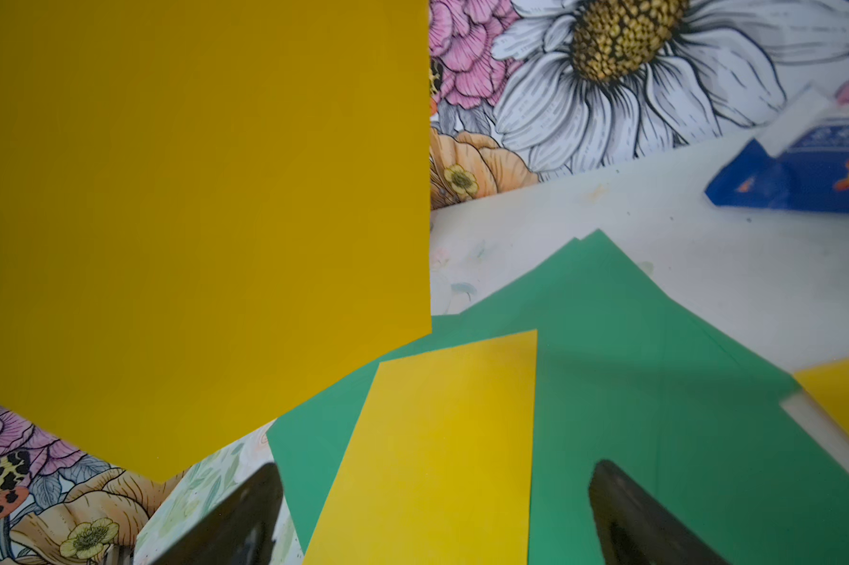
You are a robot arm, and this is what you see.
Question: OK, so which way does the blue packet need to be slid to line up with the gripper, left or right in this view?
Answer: left

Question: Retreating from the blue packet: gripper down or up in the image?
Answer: down

